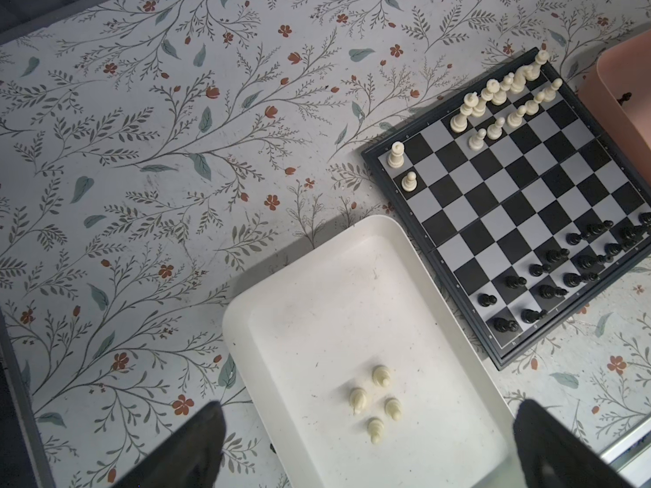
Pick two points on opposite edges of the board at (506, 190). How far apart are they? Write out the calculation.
Actual size ≈ 24.8 cm
Edges: (440, 104), (590, 299)
Apparent size = √((590 - 440)² + (299 - 104)²) = 246 px
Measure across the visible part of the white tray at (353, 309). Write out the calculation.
Actual size ≈ 19.0 cm
Edges: (280, 461), (471, 349)
Apparent size = √((471 - 280)² + (461 - 349)²) = 221 px
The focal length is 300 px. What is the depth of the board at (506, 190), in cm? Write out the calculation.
Depth = focal length · actual size / apparent size = 300 · 24.8 / 246 = 30.2 cm
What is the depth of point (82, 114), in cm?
34.3
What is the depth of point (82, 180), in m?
0.327
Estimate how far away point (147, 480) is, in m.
0.064
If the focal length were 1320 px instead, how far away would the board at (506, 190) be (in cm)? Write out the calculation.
Depth = focal length · actual size / apparent size = 1320 · 24.8 / 246 = 133.1 cm
